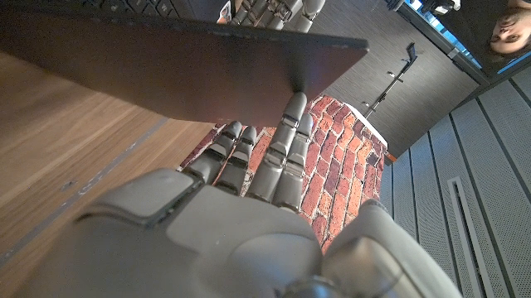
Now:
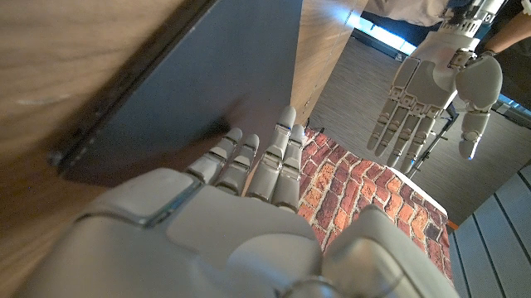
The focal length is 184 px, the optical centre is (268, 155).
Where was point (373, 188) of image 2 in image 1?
[330, 122]
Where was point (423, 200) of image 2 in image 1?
[371, 134]
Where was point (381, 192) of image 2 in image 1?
[336, 126]
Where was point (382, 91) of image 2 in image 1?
[352, 24]
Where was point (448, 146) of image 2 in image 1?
[402, 88]
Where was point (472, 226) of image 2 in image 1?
[406, 158]
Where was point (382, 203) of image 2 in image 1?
[336, 135]
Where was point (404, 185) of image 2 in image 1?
[357, 121]
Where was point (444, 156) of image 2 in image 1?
[397, 97]
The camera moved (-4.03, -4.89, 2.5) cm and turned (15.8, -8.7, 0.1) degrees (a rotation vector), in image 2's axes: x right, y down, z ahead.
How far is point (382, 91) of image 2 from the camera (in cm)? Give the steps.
Same point in image 1: (352, 24)
Lens distortion: small, but non-square pixels can throw off triangulation
Depth ≈ 176.6 cm
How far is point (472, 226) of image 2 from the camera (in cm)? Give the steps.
Same point in image 1: (406, 158)
Lens distortion: small, but non-square pixels can throw off triangulation
Depth ≈ 159.7 cm
